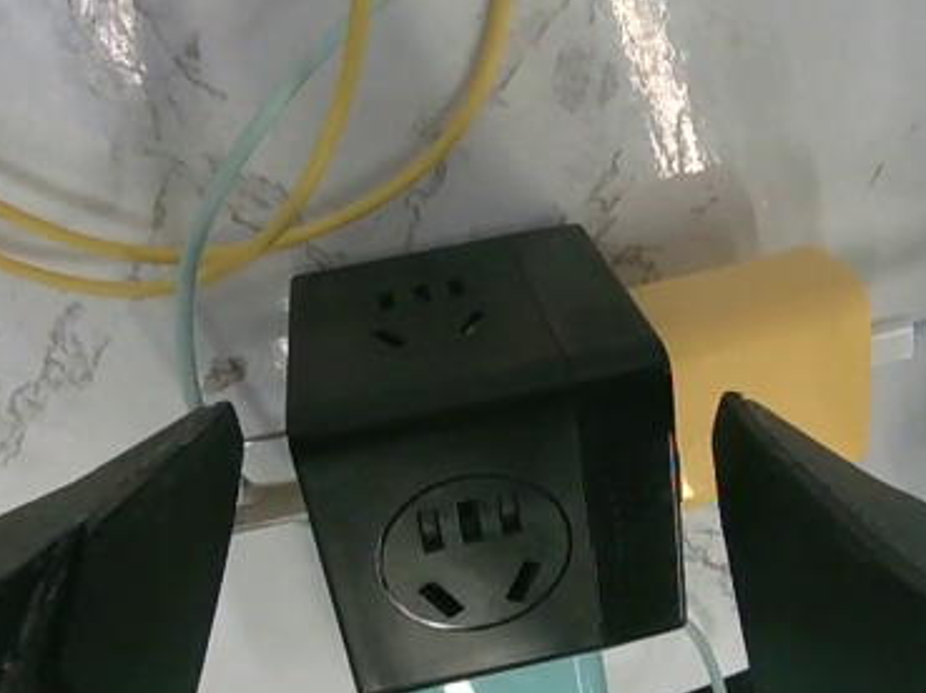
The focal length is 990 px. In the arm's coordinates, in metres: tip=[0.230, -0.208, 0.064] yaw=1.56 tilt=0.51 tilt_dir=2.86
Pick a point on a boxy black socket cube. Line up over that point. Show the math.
Boxy black socket cube: at (483, 408)
Going straight down, the gripper lands at: (472, 428)
Error right in the image ≈ 0.001 m
Error up in the image ≈ 0.005 m
Image right, in the arm's axes = (cos(yaw), sin(yaw)) = (cos(1.56), sin(1.56)) = (0.011, 1.000)
Image up, in the arm's axes = (-sin(yaw), cos(yaw)) = (-1.000, 0.011)
Move = error right × image right + error up × image up = 0.001 × (0.011, 1.000) + 0.005 × (-1.000, 0.011) = (-0.005, 0.001) m
Goal = tip + move = (0.230, -0.208) + (-0.005, 0.001) = (0.225, -0.207) m
Length of the move = √((-0.005)² + 0.001²) = 0.005 m
Lined up already (within 0.02 m)? 0.005 < 0.02, so yes
